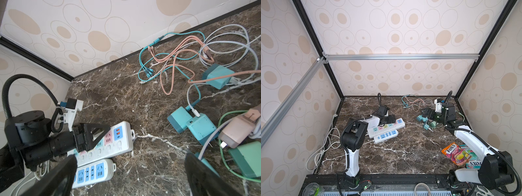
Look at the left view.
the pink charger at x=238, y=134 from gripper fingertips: 194 mm.
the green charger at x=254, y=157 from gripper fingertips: 214 mm.
